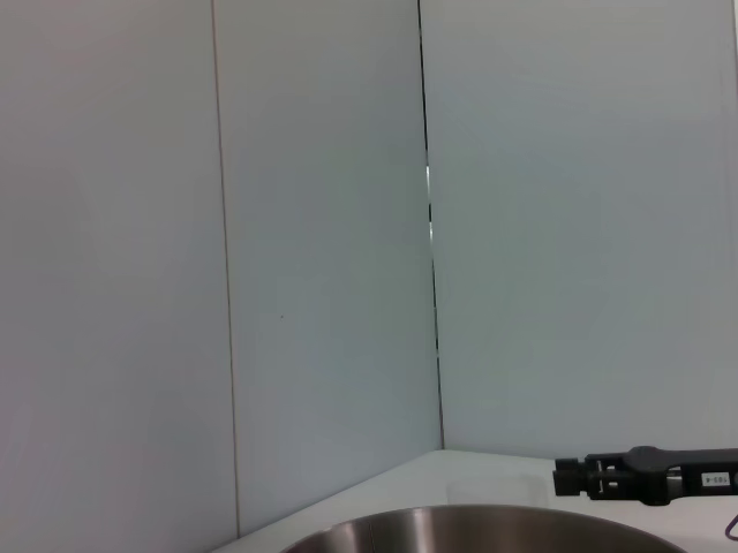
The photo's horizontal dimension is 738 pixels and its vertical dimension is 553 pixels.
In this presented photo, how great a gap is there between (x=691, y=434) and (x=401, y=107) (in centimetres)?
55.1

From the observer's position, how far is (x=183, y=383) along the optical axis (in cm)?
63.4

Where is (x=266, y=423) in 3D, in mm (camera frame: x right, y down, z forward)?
(-96, 147, 717)

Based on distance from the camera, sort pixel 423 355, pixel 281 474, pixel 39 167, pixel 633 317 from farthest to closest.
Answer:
1. pixel 423 355
2. pixel 633 317
3. pixel 281 474
4. pixel 39 167

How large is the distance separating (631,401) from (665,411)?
40 mm

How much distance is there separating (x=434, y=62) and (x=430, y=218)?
0.735 feet

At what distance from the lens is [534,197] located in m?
0.92

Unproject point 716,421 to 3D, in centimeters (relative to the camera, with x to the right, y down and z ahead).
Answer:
(39.5, 15.8, 78.9)

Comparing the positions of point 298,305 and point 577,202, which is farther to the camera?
point 577,202

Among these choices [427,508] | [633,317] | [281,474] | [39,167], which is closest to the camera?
[427,508]

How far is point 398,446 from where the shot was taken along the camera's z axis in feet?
2.98

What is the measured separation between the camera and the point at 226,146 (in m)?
0.70

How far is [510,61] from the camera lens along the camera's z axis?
0.94 meters

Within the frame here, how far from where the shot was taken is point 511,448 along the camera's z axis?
93.9 centimetres

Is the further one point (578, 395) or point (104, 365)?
point (578, 395)

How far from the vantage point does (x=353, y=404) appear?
0.84m

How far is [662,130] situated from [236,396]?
568 mm

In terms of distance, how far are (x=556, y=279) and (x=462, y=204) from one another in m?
0.17

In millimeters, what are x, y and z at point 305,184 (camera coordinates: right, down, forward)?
(-63, -107, 792)

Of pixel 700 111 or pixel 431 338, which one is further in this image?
pixel 431 338

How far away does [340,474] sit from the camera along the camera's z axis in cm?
80.6

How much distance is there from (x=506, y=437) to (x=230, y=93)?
56.7 centimetres

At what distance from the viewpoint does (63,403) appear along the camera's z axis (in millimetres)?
539
